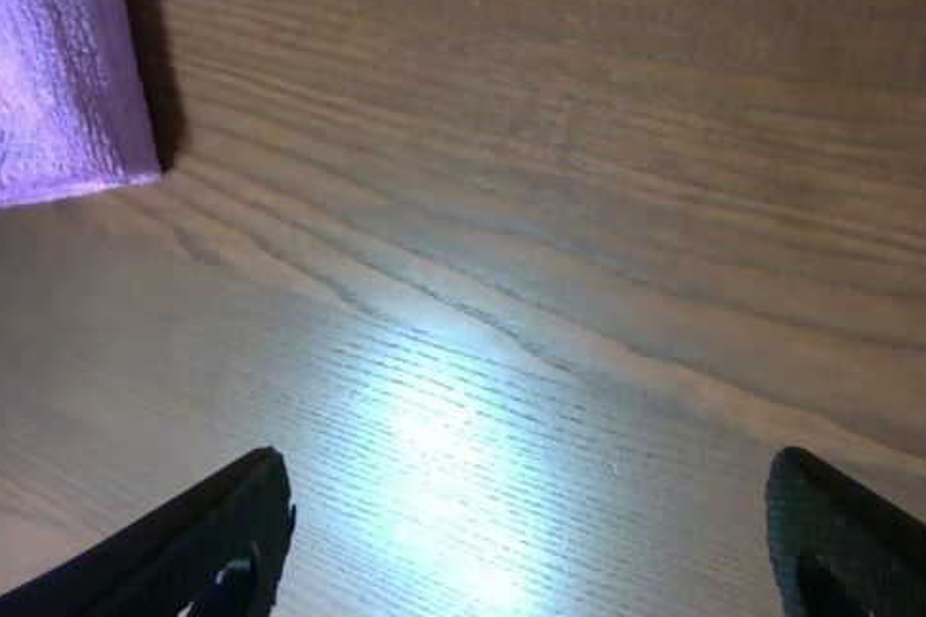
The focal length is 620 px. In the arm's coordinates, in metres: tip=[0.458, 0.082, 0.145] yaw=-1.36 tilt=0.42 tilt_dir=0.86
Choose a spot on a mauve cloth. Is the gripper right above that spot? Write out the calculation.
Mauve cloth: pixel (31, 109)
Spot straight below the gripper: (622, 322)
Error right in the image ~ -0.242 m
Error up in the image ~ 0.086 m
Image right, in the arm's axes = (cos(yaw), sin(yaw)) = (cos(-1.36), sin(-1.36)) = (0.209, -0.978)
Image up, in the arm's axes = (-sin(yaw), cos(yaw)) = (0.978, 0.209)
Move = error right * image right + error up * image up = -0.242 * (0.209, -0.978) + 0.086 * (0.978, 0.209) = (0.034, 0.255) m
Target = tip + move = (0.458, 0.082) + (0.034, 0.255) = (0.492, 0.337) m
Distance to move = sqrt(0.034**2 + 0.255**2) = 0.257 m
Lined up (within 0.02 m)? 0.257 >= 0.02, so no
